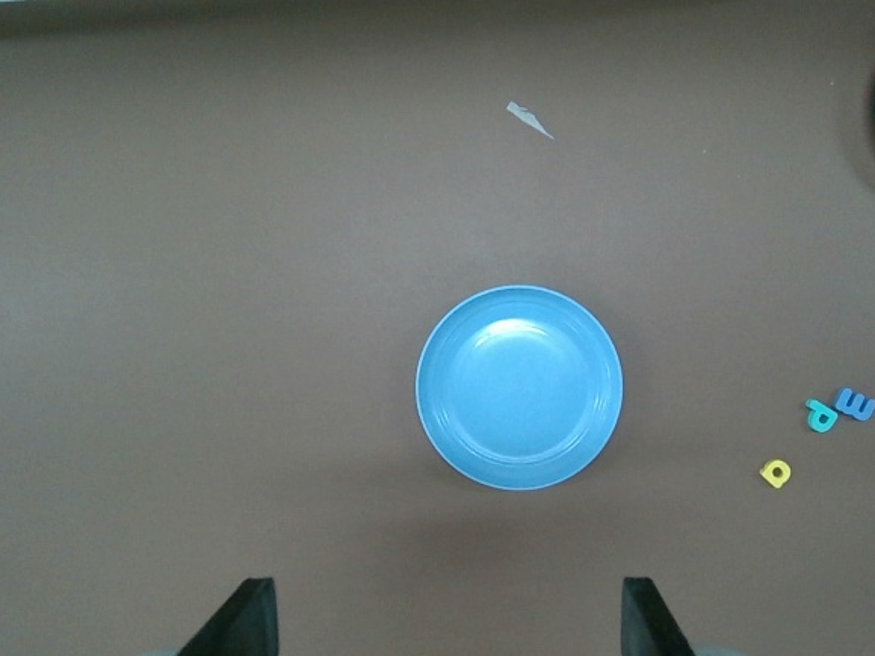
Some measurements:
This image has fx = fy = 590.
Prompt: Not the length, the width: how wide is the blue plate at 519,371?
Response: About 196 mm across.

